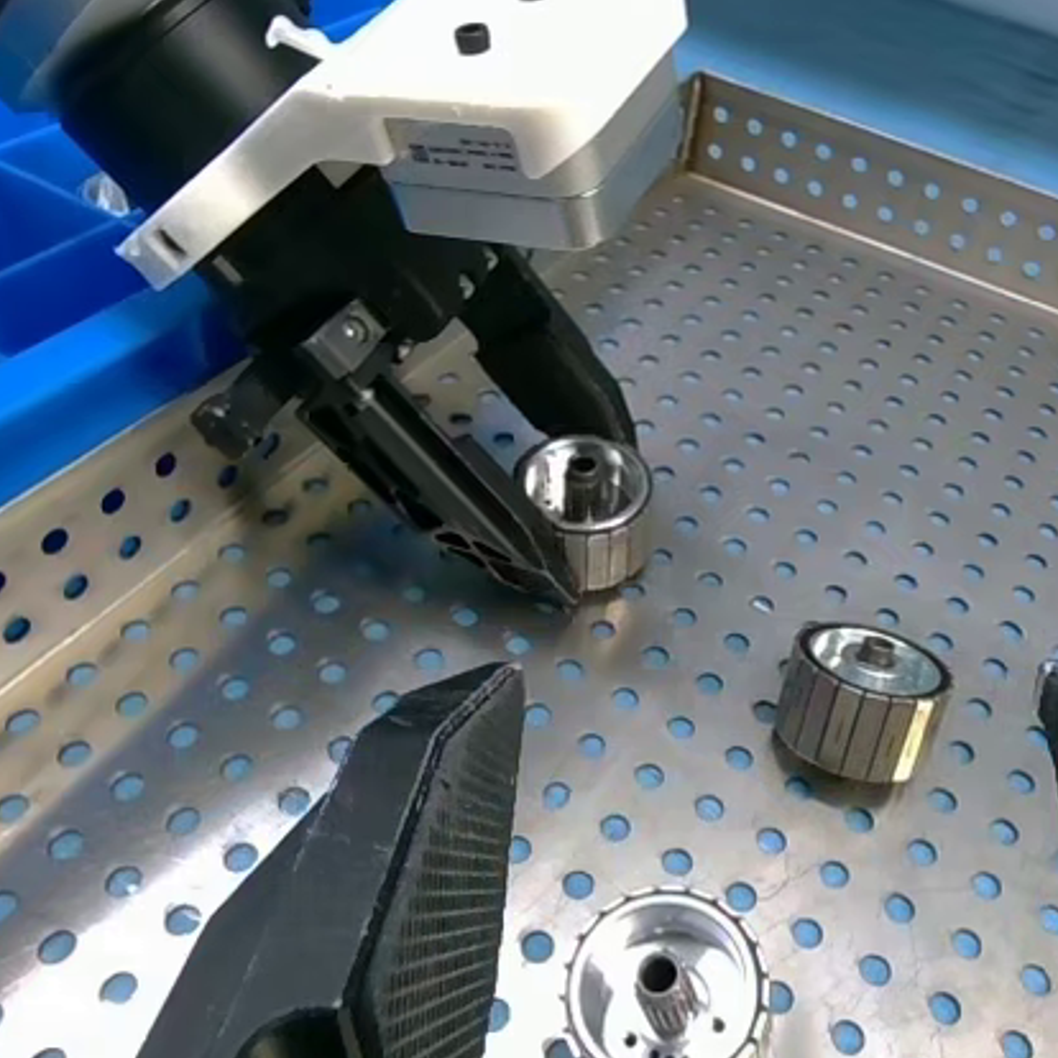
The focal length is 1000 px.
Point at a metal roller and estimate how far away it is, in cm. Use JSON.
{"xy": [862, 696], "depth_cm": 21.2}
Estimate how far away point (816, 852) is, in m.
0.225
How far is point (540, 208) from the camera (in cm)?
15.8
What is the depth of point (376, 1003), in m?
0.061
